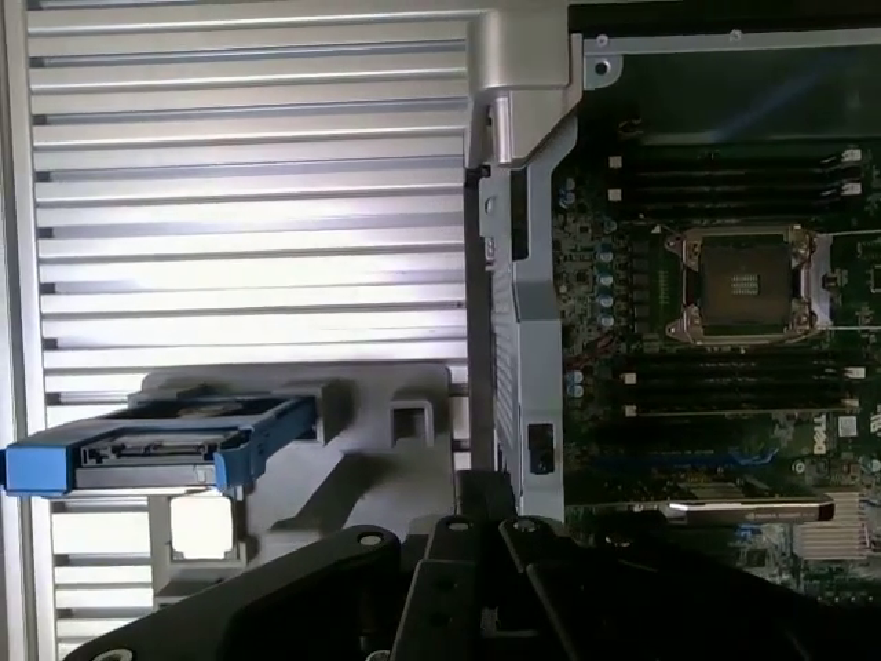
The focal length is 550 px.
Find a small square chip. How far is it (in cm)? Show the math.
Position in the image: (745, 271)
Edges: (745, 237), (745, 331)
Span in pixels = 331 - 237 = 94 px
Actual span ≈ 6.1 cm
Depth = focal length × actual span / span in pixels = 550 × 6.1 / 94 = 35.7 cm
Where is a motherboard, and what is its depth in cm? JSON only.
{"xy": [717, 269], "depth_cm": 35.0}
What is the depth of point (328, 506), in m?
0.285
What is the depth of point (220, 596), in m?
0.090
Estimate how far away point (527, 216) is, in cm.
22.2
